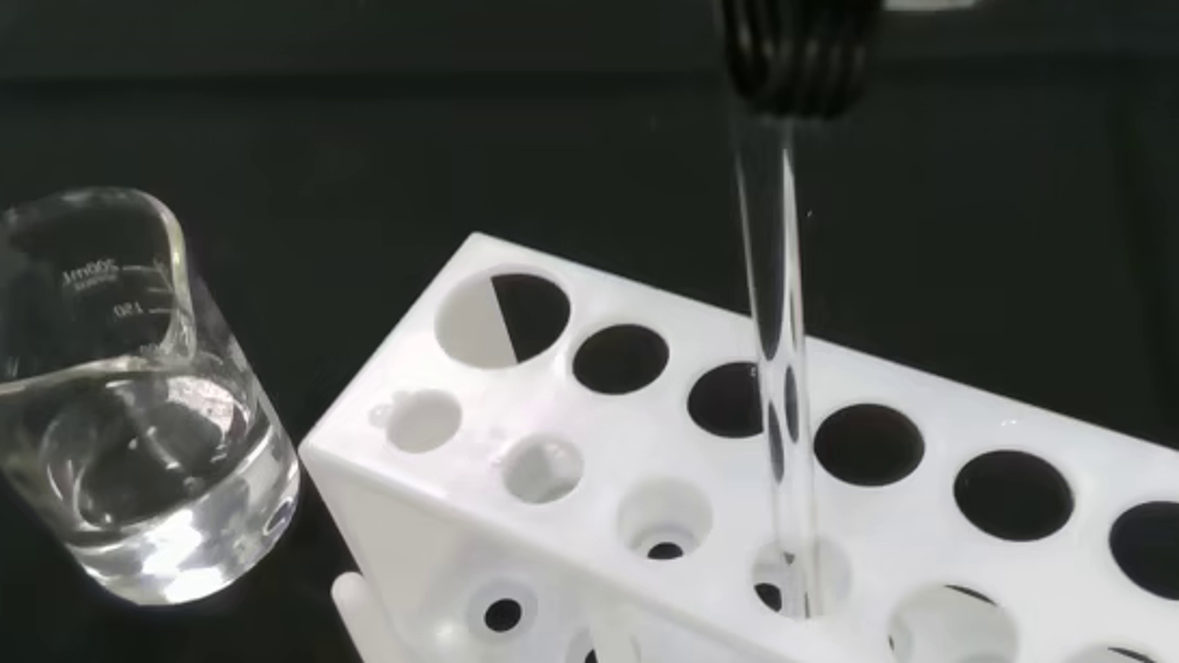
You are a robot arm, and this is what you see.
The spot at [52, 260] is 3.2 inches above the table.
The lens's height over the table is 12.2 inches.
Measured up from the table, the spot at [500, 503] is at 3.5 inches.
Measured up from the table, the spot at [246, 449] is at 1.4 inches.
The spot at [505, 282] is 3.3 inches above the table.
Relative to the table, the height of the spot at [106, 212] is 3.6 inches.
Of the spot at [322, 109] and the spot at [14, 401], the spot at [322, 109] is lower.
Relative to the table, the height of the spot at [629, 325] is 3.4 inches.
